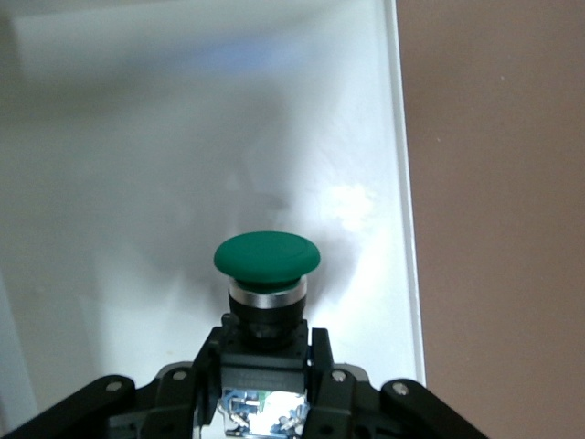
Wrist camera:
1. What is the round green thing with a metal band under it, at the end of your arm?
Probably a suction cup
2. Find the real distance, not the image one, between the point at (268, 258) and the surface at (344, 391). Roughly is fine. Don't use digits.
two inches
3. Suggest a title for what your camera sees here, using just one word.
Emptiness
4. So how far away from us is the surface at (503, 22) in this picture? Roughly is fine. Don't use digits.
eight inches
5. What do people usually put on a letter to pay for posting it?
A postage stamp
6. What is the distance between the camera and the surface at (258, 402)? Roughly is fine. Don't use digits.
five inches
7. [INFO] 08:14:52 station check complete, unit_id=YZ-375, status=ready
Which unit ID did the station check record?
YZ-375
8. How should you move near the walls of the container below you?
Slowly, without bumping them
